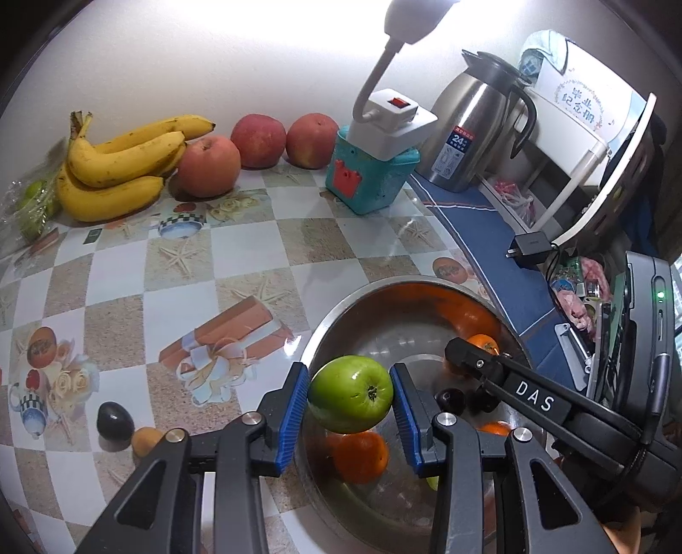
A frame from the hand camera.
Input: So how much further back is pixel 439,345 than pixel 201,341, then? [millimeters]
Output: 58 millimeters.
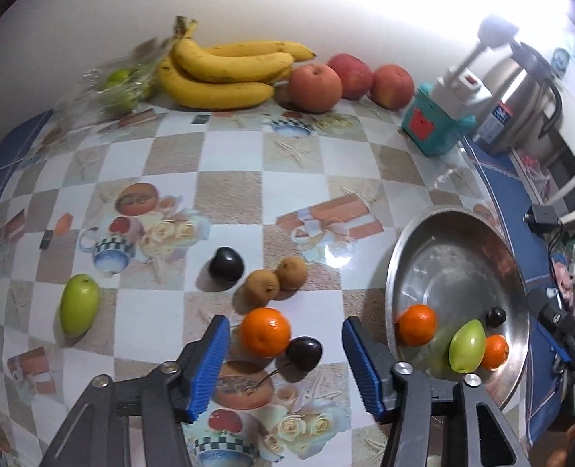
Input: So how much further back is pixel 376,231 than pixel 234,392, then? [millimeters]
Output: 78 millimeters.
